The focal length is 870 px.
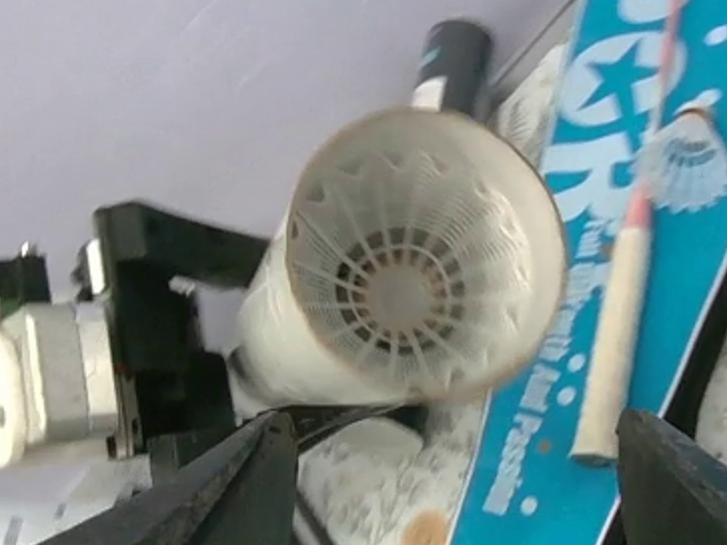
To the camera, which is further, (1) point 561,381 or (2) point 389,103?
(2) point 389,103

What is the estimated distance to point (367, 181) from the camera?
7.81 inches

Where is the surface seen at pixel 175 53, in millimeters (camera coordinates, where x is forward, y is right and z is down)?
(744, -152, -179)

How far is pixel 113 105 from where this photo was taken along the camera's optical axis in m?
0.741

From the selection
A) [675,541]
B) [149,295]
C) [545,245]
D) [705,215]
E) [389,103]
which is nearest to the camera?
[675,541]

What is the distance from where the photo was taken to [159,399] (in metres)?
0.348

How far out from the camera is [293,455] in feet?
0.479

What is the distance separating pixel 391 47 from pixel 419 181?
2.136 ft

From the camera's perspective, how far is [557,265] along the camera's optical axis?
0.637 feet

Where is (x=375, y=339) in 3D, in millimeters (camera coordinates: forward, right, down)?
(195, 3, 15)

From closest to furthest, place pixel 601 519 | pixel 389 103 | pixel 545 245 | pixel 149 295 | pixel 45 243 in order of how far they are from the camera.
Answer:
pixel 545 245, pixel 149 295, pixel 601 519, pixel 45 243, pixel 389 103

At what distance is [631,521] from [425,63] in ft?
2.242

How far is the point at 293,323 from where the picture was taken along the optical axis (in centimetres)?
19.5

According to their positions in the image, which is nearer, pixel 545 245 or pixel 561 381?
pixel 545 245

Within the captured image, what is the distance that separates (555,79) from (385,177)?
593mm

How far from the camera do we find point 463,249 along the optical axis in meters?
0.205

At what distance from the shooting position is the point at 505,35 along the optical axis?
2.760 feet

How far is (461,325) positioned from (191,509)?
0.361 feet

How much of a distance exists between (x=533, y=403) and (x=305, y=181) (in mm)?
409

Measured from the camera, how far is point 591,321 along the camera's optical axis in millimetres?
573

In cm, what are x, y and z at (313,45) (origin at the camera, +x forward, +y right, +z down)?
(79.1, -4.2, -20.1)

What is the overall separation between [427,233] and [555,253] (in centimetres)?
3.1

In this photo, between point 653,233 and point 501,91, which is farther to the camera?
point 501,91
